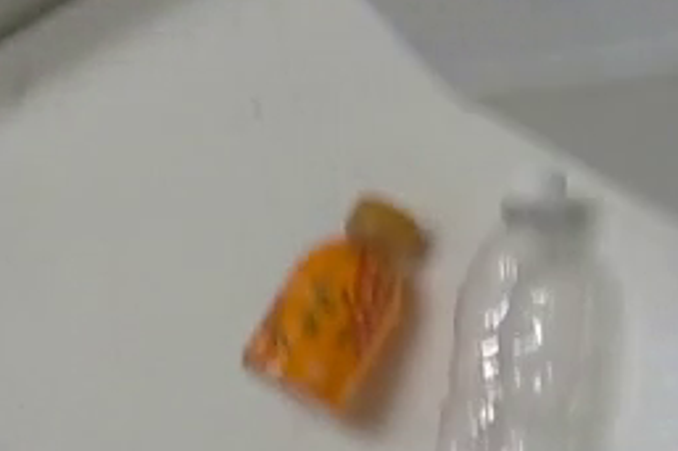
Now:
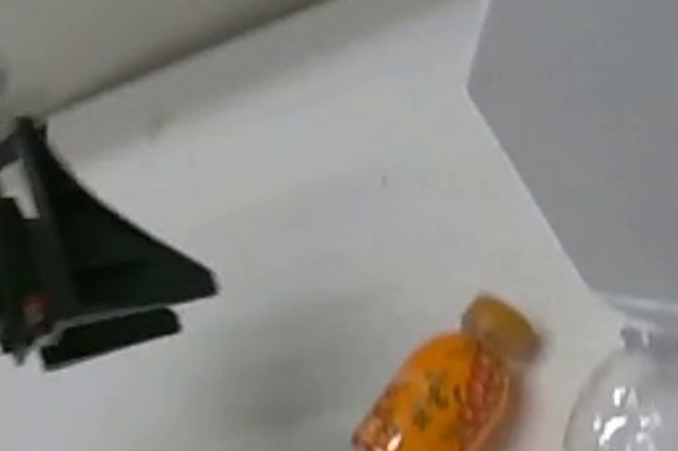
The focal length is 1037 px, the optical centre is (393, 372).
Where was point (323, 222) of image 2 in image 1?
[193, 147]
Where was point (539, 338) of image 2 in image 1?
[423, 233]
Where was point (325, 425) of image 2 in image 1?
[210, 347]
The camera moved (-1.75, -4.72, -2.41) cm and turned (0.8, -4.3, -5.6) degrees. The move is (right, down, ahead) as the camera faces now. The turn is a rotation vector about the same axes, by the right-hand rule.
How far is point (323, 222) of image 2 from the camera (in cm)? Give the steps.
In image 1: (193, 147)
Lens distortion: small
Without the rotation = (193, 147) rotated by (-0.8, 4.3, 5.6) degrees = (295, 150)
Parallax in y = 150 - 222 = -72 px
Pixels from centre = 150 - 372 = -222 px
Depth = (focal length · move down - pixels from centre · move ahead) / parallax = (1037 · (-4.72) - (-222) · (-2.41)) / (-72) = (-4894.64 - 535.02) / (-72) = -5429.66 / (-72) = 75.4 cm
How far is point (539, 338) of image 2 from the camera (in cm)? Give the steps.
In image 1: (423, 233)
Lens distortion: small
Without the rotation = (423, 233) rotated by (-0.8, 4.3, 5.6) degrees = (514, 254)
Parallax in y = 254 - 338 = -84 px
Pixels from centre = 254 - 372 = -118 px
Depth = (focal length · move down - pixels from centre · move ahead) / parallax = (1037 · (-4.72) - (-118) · (-2.41)) / (-84) = (-4894.64 - 284.38) / (-84) = -5179.02 / (-84) = 61.7 cm
